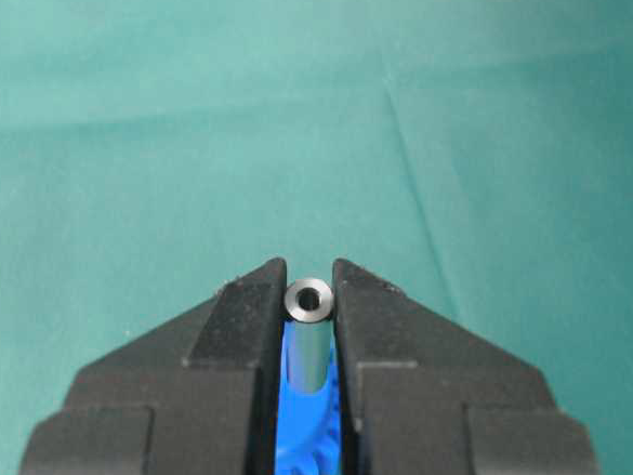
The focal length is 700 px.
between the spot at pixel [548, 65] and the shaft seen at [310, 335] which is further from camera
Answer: the spot at pixel [548, 65]
